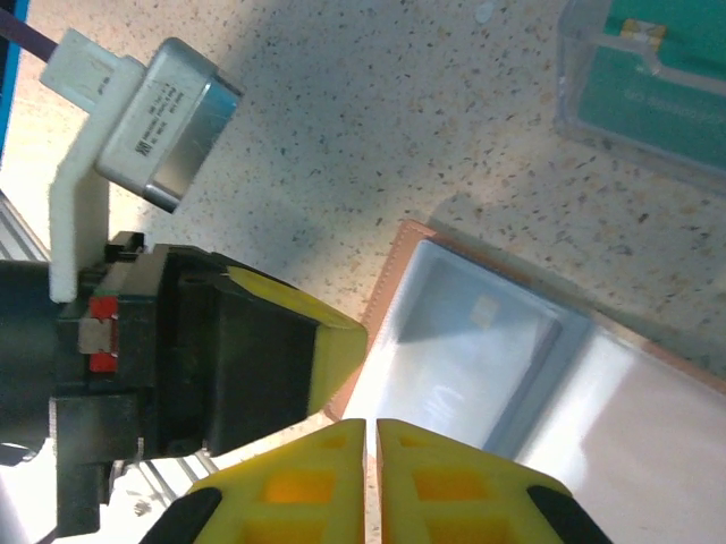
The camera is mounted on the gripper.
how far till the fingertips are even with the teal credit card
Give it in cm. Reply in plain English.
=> The forward distance from the fingertips along the approach axis to the teal credit card is 7.9 cm.
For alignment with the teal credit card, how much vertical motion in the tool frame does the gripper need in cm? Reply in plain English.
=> In the wrist view, the vertical jog that puts the tool tip in line with the teal credit card is 6.1 cm up.
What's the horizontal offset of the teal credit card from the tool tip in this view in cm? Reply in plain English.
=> To line the gripper up with the teal credit card, it needs to move 8.0 cm right.
